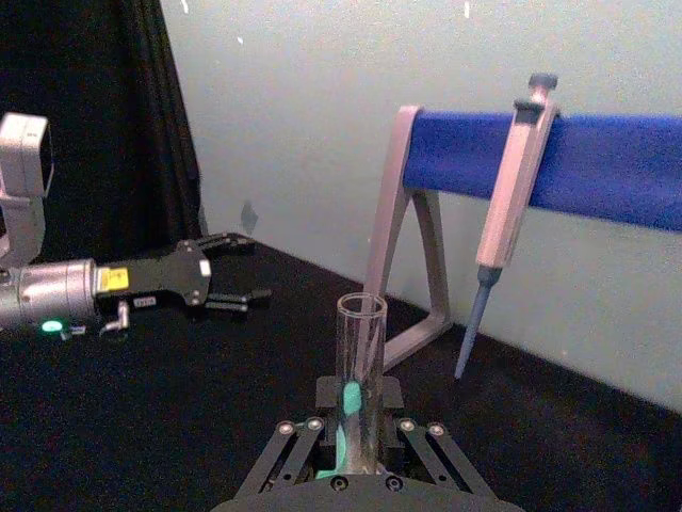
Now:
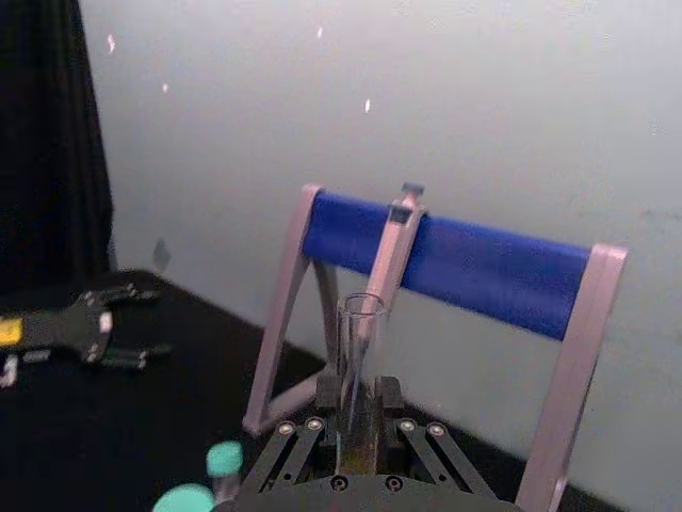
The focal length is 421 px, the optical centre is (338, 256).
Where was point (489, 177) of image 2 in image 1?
[633, 69]
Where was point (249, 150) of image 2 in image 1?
[332, 92]
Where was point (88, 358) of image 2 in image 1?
[193, 302]
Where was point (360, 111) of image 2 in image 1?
[458, 20]
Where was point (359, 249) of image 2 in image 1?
[473, 169]
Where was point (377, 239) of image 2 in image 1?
[499, 150]
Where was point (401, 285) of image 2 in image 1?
[529, 204]
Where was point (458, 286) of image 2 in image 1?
[609, 195]
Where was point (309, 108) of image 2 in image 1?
[396, 29]
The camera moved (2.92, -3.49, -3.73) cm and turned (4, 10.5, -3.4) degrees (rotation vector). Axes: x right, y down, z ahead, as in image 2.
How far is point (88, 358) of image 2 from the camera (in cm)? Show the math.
In image 1: (193, 302)
Lens distortion: small
Corrected for the turn = (193, 302) rotated by (-4, -10.5, 3.4) degrees = (94, 325)
Parallax in y = 325 - 358 = -33 px
Pixels from centre = 325 - 256 = 69 px
Depth = (focal length * move down - pixels from centre * move ahead) / parallax = (421 * (-3.49) - 69 * (-3.73)) / (-33) = (-1469.29 - (-257.37)) / (-33) = -1211.92 / (-33) = 36.7 cm
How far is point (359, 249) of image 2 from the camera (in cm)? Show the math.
In image 1: (473, 169)
Lens distortion: small
Corrected for the turn = (473, 169) rotated by (-4, -10.5, 3.4) degrees = (395, 208)
Parallax in y = 208 - 249 = -41 px
Pixels from centre = 208 - 256 = -48 px
Depth = (focal length * move down - pixels from centre * move ahead) / parallax = (421 * (-3.49) - (-48) * (-3.73)) / (-41) = (-1469.29 - 179.04) / (-41) = -1648.33 / (-41) = 40.2 cm
